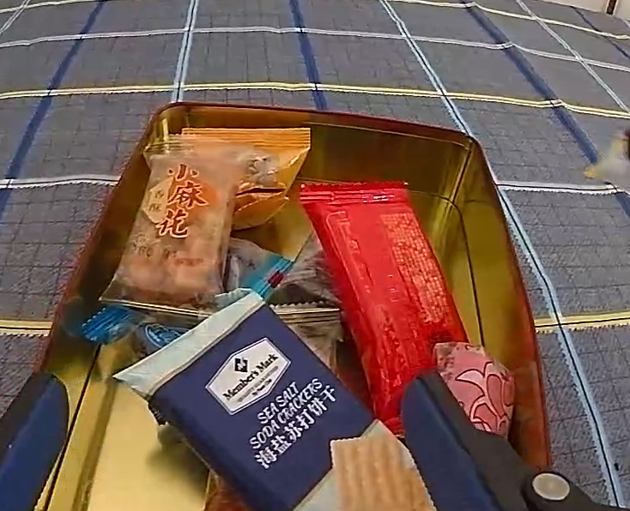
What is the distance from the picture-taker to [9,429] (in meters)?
0.08

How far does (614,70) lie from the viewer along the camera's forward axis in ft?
1.65

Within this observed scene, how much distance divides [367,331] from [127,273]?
0.10 meters

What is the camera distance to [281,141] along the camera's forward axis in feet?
0.88

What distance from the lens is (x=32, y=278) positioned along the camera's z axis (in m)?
0.24

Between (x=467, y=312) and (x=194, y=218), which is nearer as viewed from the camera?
(x=194, y=218)

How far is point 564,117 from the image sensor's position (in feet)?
1.33

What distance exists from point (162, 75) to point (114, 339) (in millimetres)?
261

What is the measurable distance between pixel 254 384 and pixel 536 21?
0.59 meters

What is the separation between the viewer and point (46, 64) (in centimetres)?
39.6

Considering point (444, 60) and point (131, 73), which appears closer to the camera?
point (131, 73)

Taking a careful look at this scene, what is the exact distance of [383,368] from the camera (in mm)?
198

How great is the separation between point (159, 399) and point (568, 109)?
416 mm

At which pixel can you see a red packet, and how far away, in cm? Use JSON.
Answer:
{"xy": [382, 284], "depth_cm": 21.5}

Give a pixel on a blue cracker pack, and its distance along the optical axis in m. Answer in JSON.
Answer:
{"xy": [292, 429], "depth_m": 0.168}

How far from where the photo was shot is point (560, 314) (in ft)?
0.87

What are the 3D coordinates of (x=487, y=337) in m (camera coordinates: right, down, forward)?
(0.080, 0.037, 0.233)

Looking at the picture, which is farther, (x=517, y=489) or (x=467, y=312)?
(x=467, y=312)

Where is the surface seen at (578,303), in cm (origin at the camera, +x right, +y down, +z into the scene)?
(14.8, 2.7, 27.0)
